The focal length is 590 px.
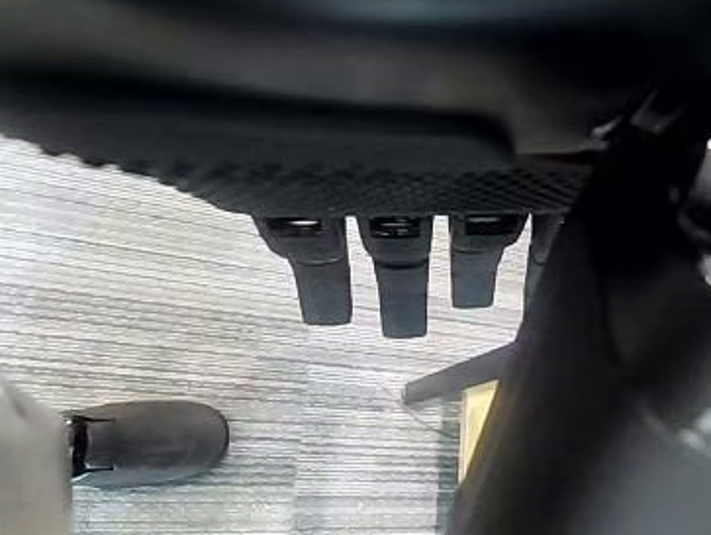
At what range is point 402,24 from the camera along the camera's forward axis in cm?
5.1

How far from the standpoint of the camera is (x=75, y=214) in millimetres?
582

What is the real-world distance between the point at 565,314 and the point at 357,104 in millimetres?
30

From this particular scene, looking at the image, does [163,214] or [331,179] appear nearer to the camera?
[331,179]

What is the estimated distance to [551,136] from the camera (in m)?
0.061

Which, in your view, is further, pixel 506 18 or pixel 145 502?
pixel 145 502

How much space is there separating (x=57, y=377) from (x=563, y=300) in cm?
57.4

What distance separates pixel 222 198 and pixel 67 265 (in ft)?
1.752

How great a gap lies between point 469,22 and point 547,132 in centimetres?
1.6

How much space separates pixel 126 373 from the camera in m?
0.569

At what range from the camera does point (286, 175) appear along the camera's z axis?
0.263 ft

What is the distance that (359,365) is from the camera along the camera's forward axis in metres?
0.604

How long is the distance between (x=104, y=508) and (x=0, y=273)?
217mm

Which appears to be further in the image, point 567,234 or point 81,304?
point 81,304

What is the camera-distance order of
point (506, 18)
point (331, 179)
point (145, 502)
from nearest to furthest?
1. point (506, 18)
2. point (331, 179)
3. point (145, 502)

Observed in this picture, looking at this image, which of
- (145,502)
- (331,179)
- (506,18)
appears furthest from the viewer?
(145,502)

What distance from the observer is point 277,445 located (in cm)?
58.0

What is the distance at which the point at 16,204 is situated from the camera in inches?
22.67

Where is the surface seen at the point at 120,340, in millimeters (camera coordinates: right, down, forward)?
(-202, 65, 573)

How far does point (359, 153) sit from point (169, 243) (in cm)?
54.9

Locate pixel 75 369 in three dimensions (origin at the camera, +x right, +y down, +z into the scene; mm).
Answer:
(-234, 88, 563)

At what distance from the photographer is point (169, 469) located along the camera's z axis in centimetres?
50.7

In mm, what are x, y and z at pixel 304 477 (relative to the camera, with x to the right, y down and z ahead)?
(-46, 199, 580)
